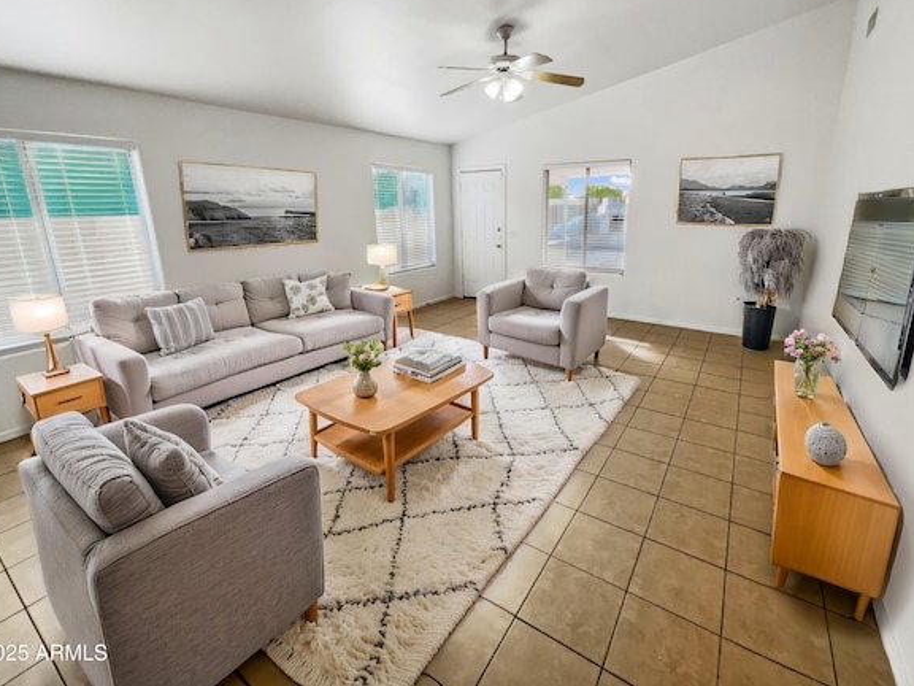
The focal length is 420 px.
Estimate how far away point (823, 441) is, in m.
1.615
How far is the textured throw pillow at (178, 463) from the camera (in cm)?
126.9
